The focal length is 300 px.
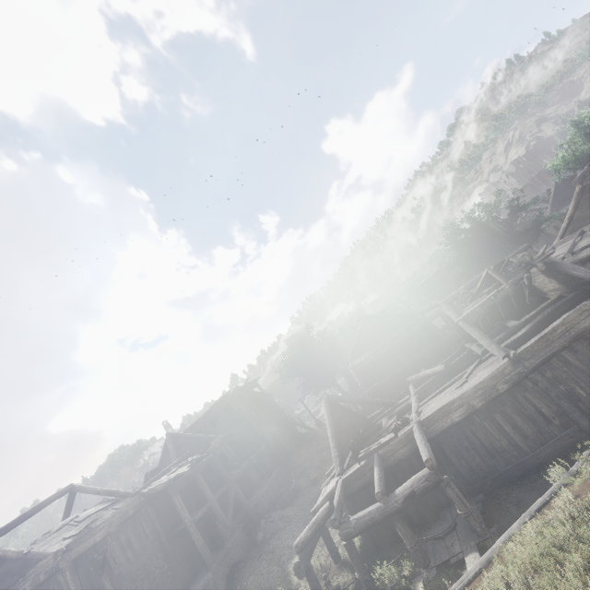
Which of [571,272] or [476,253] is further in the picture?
[476,253]

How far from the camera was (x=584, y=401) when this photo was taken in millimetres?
10594

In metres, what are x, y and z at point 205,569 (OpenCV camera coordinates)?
(-5.34, 16.30, 17.53)

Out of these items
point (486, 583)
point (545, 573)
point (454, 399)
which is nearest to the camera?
point (545, 573)

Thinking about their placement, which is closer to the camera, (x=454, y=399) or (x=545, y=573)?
(x=545, y=573)

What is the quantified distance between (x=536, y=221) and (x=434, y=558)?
32356mm

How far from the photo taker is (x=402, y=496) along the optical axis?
1055 cm

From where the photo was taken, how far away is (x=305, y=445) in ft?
112

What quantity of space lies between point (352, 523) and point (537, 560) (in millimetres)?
8291

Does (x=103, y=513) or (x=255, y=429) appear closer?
(x=103, y=513)

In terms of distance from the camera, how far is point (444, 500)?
11.9m

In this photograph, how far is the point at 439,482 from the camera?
1012 centimetres

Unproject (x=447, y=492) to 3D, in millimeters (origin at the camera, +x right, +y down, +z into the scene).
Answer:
(5200, 6740, 10055)

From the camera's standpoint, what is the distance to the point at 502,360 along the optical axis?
1198 centimetres

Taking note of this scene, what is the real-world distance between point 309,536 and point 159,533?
38.5 feet

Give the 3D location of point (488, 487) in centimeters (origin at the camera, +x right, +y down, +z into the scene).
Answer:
(746, 742, 1139)

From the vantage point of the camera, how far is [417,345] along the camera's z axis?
30.6 meters

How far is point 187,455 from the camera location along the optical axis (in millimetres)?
22844

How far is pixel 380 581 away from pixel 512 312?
659 inches

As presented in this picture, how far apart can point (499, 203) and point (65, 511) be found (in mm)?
45437

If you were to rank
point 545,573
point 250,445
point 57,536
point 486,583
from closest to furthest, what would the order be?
point 545,573 → point 486,583 → point 57,536 → point 250,445

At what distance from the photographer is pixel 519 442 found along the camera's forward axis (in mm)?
11211

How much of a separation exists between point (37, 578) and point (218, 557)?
8.76m
